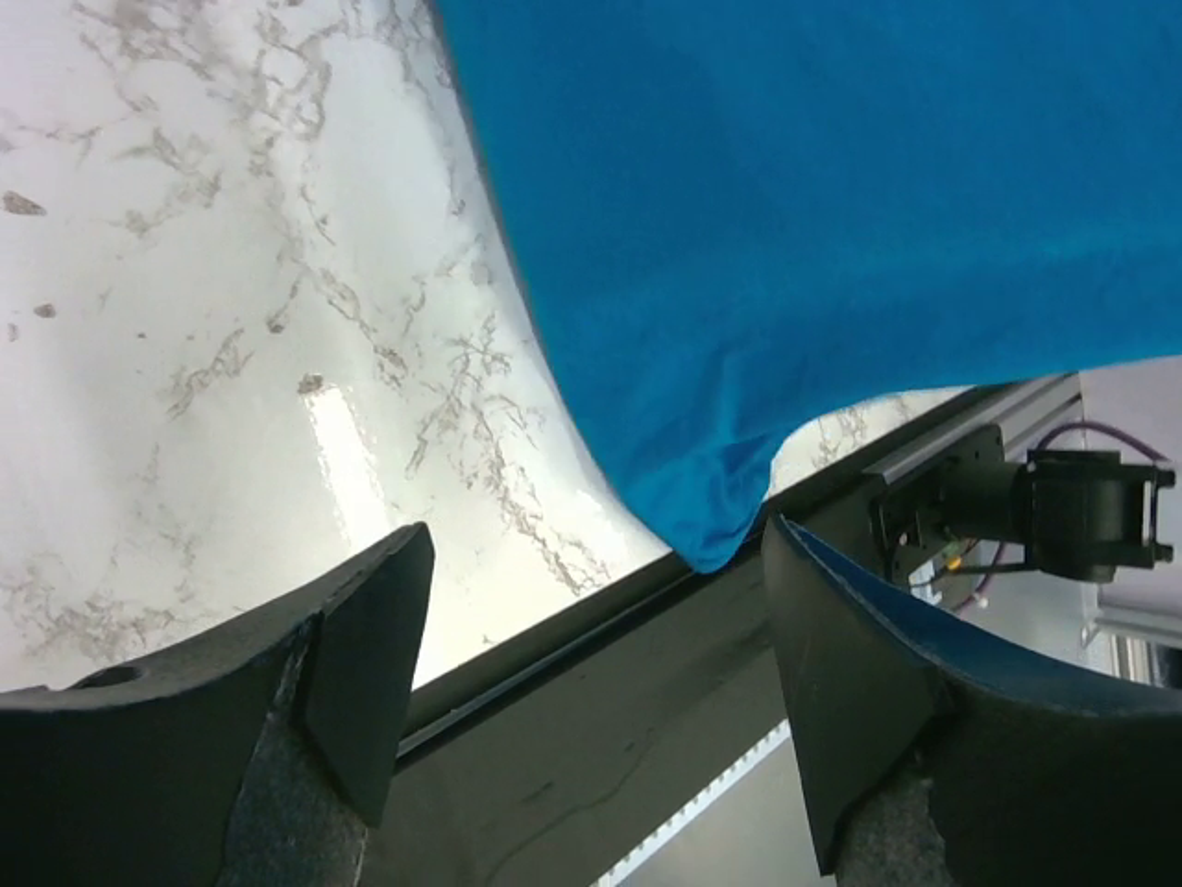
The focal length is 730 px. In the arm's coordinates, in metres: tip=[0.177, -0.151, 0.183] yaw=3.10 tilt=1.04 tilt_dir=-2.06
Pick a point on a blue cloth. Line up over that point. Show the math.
Blue cloth: at (785, 211)
Going straight down, the gripper lands at: (335, 496)
Gap right in the image ≈ 0.123 m
Gap up in the image ≈ 0.106 m
Image right, in the arm's axes = (cos(yaw), sin(yaw)) = (cos(3.10), sin(3.10)) = (-0.999, 0.042)
Image up, in the arm's axes = (-sin(yaw), cos(yaw)) = (-0.042, -0.999)
Move = gap right * image right + gap up * image up = 0.123 * (-0.999, 0.042) + 0.106 * (-0.042, -0.999) = (-0.127, -0.101) m
Goal = tip + move = (0.177, -0.151) + (-0.127, -0.101) = (0.050, -0.252) m
Length of the move = sqrt((-0.127)^2 + (-0.101)^2) = 0.162 m
Lined up to begin with (within 0.02 m)? 0.162 >= 0.02, so no
